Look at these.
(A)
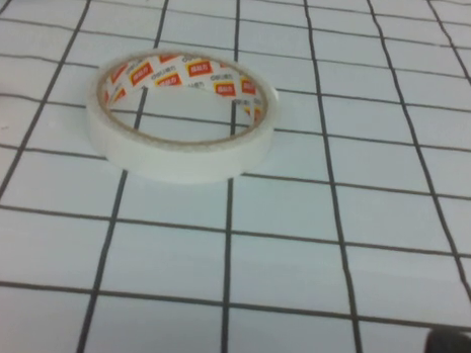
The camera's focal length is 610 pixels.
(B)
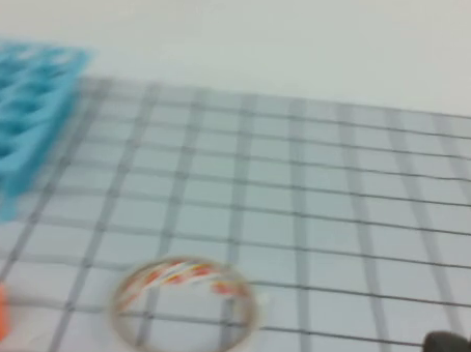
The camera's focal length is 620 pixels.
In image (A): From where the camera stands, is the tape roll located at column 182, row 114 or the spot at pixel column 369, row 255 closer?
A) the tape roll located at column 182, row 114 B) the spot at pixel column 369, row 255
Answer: B
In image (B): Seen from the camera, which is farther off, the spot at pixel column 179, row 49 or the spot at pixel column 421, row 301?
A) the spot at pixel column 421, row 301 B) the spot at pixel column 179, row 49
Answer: B
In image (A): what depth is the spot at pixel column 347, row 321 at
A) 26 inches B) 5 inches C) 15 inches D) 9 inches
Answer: D
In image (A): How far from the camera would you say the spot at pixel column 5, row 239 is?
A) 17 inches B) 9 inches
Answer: B
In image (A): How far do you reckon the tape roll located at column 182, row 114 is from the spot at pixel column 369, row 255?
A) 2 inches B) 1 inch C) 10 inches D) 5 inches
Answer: D
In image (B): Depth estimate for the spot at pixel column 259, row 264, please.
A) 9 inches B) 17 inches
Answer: B
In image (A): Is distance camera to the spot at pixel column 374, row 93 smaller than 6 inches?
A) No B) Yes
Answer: A
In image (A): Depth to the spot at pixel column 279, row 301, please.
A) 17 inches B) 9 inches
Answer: B
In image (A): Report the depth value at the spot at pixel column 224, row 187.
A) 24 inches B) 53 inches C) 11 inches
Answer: C
